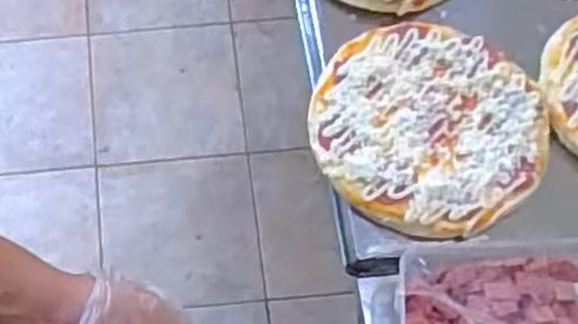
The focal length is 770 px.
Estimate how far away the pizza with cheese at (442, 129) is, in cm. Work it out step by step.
Edge pixels: (307, 129), (550, 129)
True size ≈ 21.0 cm
Apparent size = 550 − 307 = 243 px
Distance from the camera = focal length × true size ÷ apparent size = 770 × 21.0 ÷ 243 = 66.5 cm
